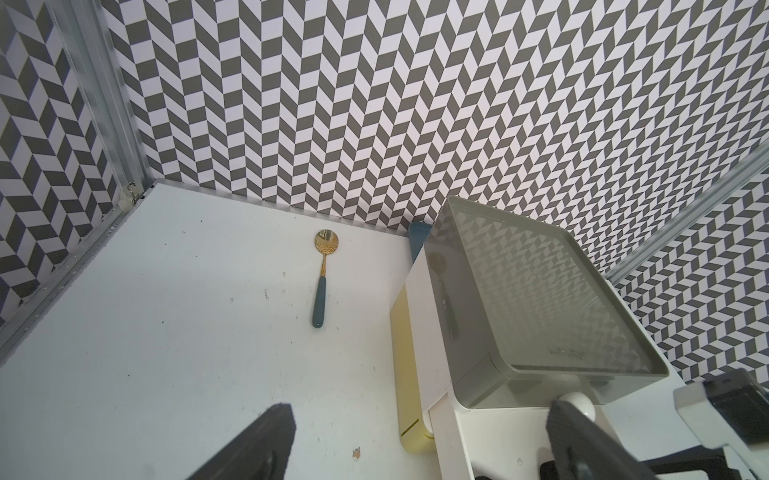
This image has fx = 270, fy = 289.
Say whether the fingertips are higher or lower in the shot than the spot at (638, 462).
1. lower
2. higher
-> 2
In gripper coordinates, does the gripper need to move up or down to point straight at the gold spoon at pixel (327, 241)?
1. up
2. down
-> 2
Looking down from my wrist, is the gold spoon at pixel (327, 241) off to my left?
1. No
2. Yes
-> 2
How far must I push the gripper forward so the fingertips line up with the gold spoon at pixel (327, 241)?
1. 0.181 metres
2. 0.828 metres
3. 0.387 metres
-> 3
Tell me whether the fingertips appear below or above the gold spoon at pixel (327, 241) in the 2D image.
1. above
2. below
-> 2
